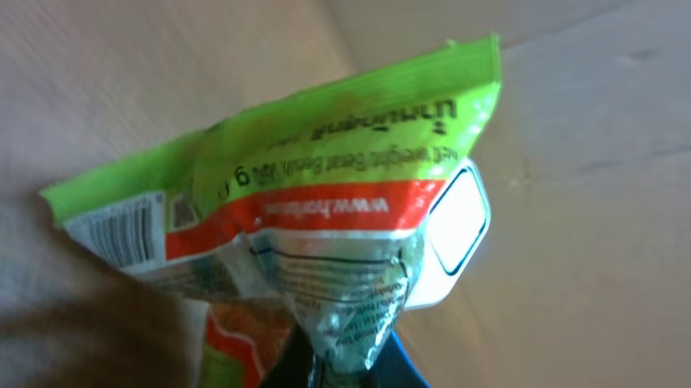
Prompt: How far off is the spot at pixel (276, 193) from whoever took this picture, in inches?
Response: 3.1 inches

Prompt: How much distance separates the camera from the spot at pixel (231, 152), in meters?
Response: 0.092 meters

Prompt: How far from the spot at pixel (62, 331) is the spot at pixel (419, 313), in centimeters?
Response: 30.1 centimeters

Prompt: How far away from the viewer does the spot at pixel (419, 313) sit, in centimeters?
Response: 35.9 centimeters

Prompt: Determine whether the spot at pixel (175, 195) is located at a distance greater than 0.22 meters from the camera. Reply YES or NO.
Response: NO

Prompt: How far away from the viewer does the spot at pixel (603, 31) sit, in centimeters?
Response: 28.3 centimeters

